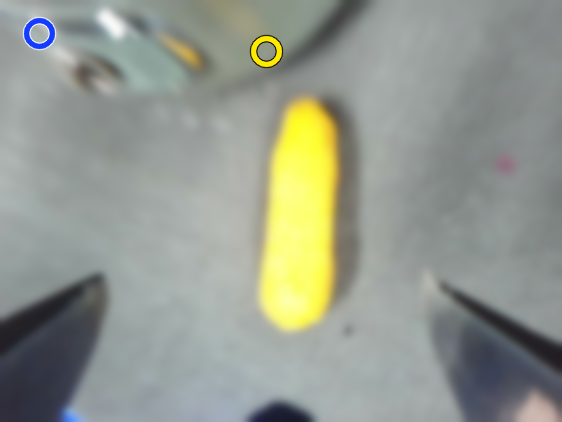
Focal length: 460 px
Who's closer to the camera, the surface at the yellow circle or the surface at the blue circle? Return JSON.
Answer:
{"answer": "surface at the blue circle"}
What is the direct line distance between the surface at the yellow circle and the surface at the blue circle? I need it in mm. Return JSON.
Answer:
{"answer_mm": 120}
